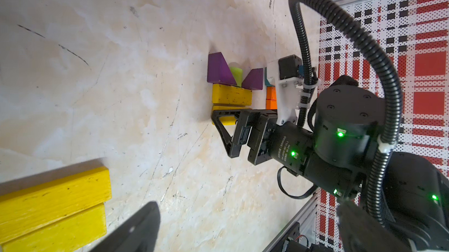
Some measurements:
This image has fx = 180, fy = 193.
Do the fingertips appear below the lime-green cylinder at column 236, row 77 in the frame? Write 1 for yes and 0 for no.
1
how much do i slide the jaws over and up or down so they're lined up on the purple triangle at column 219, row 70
4 cm to the left, 1 cm up
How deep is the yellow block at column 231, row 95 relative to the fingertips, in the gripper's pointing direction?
23 cm
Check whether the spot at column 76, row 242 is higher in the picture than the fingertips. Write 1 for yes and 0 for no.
0
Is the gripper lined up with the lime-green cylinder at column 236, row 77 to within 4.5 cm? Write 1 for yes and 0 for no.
1
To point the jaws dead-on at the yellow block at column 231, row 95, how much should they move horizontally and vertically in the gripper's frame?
3 cm to the left, 4 cm down
